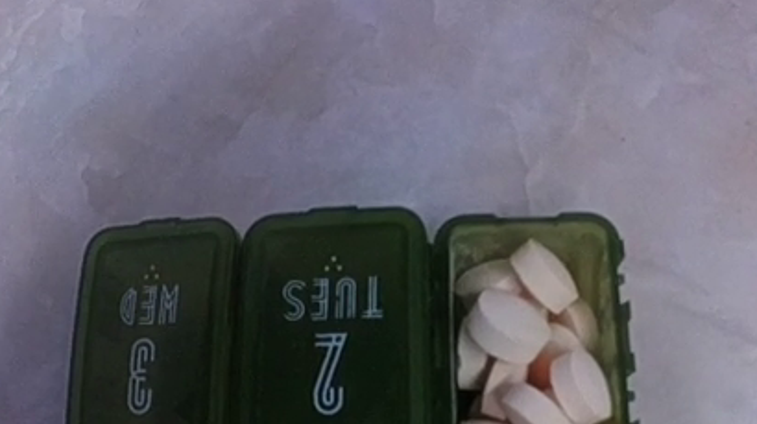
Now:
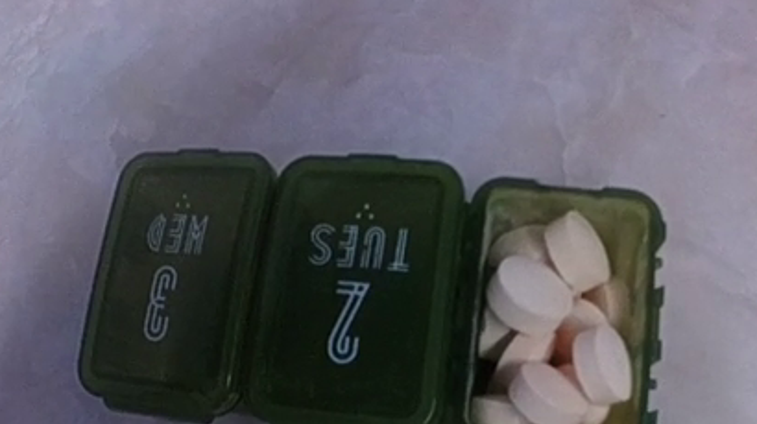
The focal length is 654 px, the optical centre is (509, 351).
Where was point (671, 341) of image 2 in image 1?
[642, 355]
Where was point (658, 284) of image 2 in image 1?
[623, 300]
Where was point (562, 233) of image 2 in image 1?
[529, 259]
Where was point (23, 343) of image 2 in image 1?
[1, 379]
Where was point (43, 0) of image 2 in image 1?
[12, 35]
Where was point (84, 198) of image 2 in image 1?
[57, 233]
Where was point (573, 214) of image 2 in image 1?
[533, 242]
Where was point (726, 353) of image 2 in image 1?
[692, 369]
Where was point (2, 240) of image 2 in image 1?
out of view
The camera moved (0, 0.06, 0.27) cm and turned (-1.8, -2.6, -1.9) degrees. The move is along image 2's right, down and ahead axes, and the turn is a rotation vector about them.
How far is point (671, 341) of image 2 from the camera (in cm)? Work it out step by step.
Match in image 1: (642, 355)
Lens distortion: small
With the camera's turn undone = (642, 355) rotated by (1.8, 2.6, 1.9) degrees = (673, 339)
Shift in x = 673 - 671 = 2 px, too small to triangulate
Estimated depth: about 11.2 cm
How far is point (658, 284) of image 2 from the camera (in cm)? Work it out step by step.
Match in image 1: (623, 300)
Lens distortion: small
With the camera's turn undone = (623, 300) rotated by (1.8, 2.6, 1.9) degrees = (656, 283)
Shift in x = 656 - 658 = -2 px, too small to triangulate
Estimated depth: about 11.4 cm
